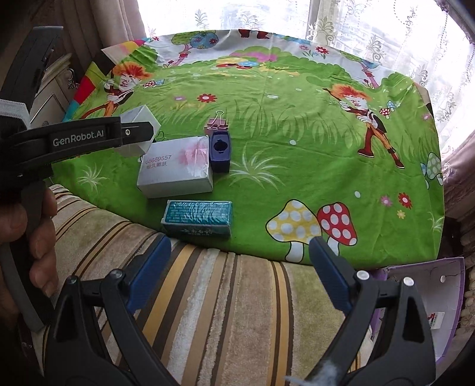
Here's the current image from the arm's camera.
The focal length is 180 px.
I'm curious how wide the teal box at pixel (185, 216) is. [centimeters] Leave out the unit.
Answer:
3.5
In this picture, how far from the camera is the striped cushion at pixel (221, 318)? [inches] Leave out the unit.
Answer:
3.9
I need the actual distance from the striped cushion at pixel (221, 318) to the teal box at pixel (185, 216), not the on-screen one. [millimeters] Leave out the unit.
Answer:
102
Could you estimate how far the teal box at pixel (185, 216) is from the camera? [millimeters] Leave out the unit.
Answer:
171
